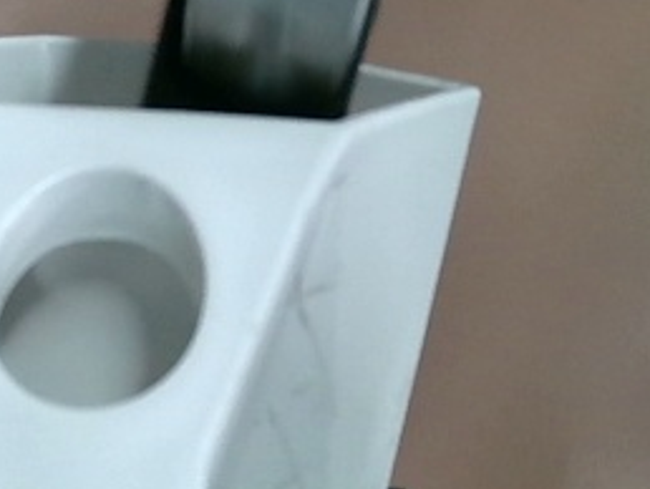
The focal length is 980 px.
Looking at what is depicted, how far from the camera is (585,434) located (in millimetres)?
641

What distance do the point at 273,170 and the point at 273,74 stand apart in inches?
1.63

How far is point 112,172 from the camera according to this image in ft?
0.323

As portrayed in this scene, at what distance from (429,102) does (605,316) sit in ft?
1.875

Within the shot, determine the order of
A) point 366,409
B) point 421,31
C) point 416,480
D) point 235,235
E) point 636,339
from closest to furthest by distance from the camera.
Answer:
point 235,235 → point 366,409 → point 416,480 → point 421,31 → point 636,339

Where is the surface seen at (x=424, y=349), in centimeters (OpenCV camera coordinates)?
(5.7, 6.2, 59.9)

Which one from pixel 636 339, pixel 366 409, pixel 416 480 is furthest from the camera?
pixel 636 339

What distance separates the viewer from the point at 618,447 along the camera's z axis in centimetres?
65.1

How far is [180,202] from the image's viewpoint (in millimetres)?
99

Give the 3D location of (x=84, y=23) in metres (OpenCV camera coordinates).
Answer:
(-0.135, -0.124, 0.531)

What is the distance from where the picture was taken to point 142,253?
0.104 metres

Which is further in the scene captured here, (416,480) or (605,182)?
(605,182)

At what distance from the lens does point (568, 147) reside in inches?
26.11

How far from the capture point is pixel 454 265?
2.013 ft

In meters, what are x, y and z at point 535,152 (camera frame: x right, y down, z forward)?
(0.134, -0.060, 0.652)

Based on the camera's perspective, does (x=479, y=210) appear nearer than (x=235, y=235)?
No

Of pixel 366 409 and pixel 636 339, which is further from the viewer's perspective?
pixel 636 339

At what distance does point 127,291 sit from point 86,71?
0.221 feet

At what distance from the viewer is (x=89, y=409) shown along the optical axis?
99 mm

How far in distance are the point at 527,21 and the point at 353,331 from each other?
0.584m

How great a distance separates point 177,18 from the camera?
5.46 inches

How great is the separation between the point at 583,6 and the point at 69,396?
64.2 centimetres

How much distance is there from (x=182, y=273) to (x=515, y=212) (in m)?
0.553
